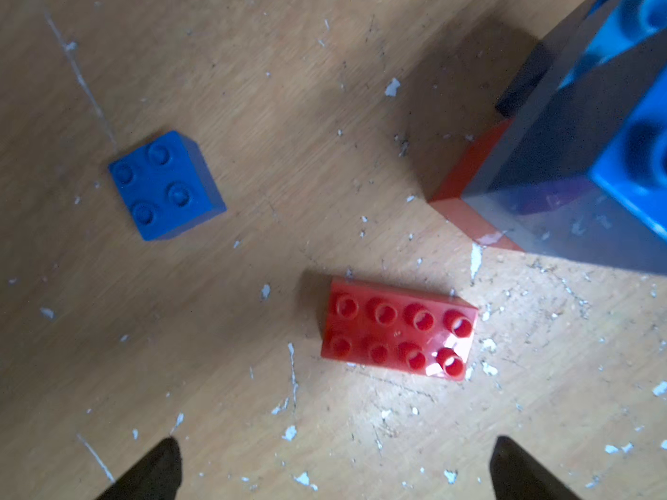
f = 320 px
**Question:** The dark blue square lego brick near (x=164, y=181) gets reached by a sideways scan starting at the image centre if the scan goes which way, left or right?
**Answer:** left

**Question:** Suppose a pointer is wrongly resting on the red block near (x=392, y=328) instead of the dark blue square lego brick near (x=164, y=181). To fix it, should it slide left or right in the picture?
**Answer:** left

